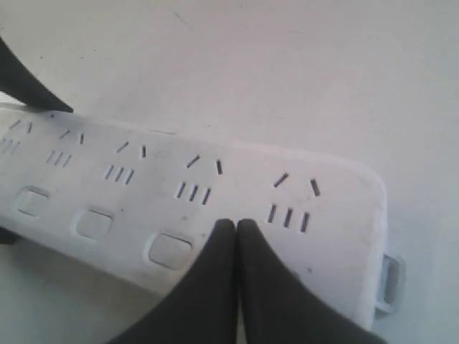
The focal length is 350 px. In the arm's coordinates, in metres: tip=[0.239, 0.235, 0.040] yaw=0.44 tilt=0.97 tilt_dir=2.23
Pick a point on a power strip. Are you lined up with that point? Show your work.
Power strip: pixel (216, 187)
Where the gripper would land if lowered vertically: (256, 281)
Gap right in the image ≈ -0.004 m
Gap up in the image ≈ 0.024 m
Image right, in the arm's axes = (cos(yaw), sin(yaw)) = (cos(0.44), sin(0.44)) = (0.905, 0.426)
Image up, in the arm's axes = (-sin(yaw), cos(yaw)) = (-0.426, 0.905)
Move = gap right * image right + gap up * image up = -0.004 * (0.905, 0.426) + 0.024 * (-0.426, 0.905) = (-0.014, 0.020) m
New position = tip + move = (0.239, 0.235) + (-0.014, 0.020) = (0.225, 0.255) m
Length of the move = sqrt((-0.014)^2 + 0.020^2) = 0.024 m
Lined up (within 0.02 m)? 0.024 >= 0.02, so no
